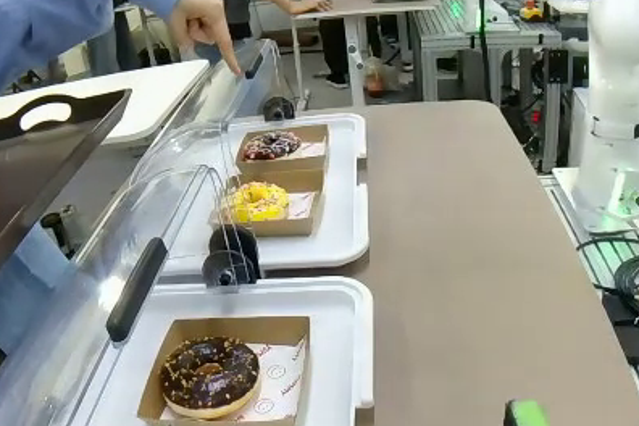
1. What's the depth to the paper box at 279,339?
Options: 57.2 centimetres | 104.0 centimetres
57.2 centimetres
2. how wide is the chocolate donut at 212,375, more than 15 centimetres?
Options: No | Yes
No
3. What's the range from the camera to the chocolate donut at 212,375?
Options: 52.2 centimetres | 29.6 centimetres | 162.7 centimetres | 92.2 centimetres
52.2 centimetres
